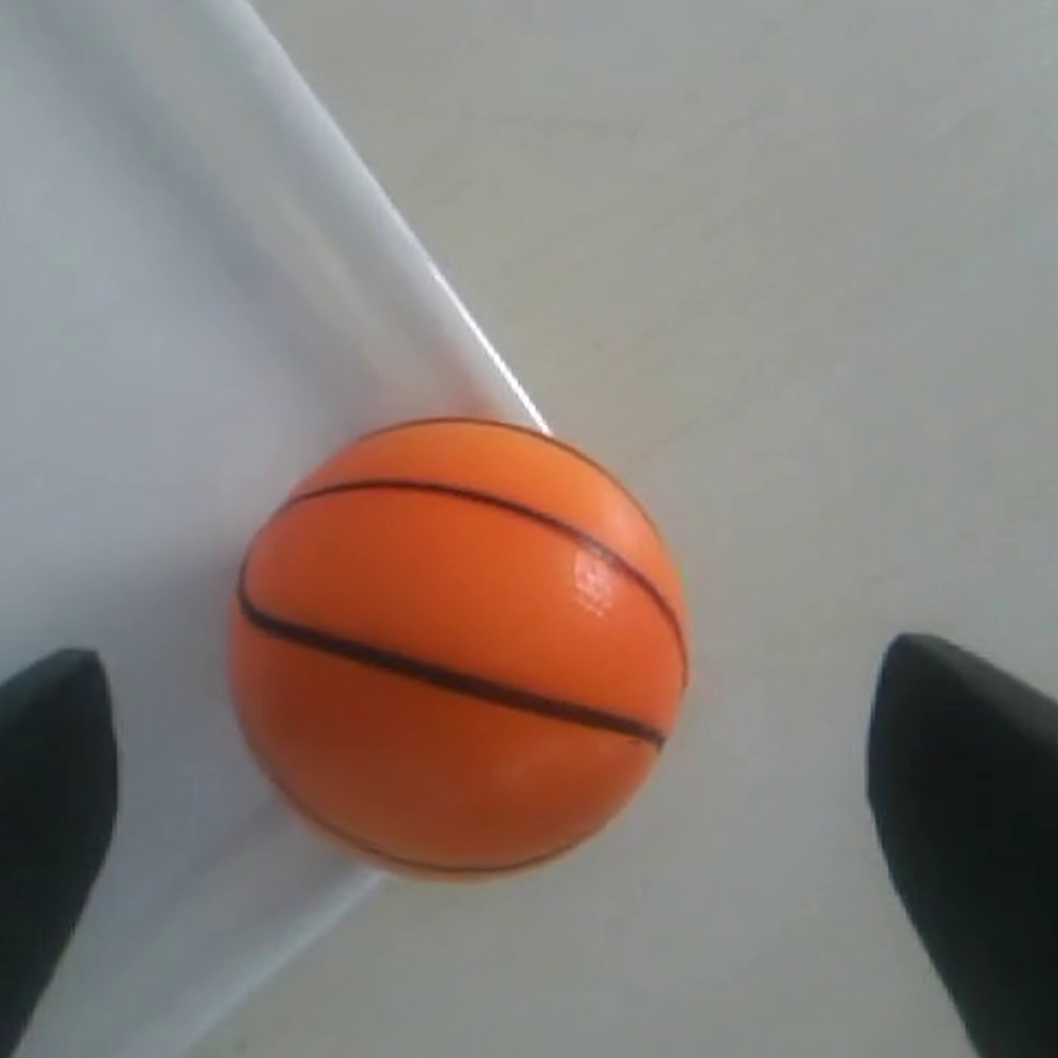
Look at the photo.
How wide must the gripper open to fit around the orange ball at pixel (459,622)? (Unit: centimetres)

about 5.4 cm

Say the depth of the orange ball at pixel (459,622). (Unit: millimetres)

about 118 mm

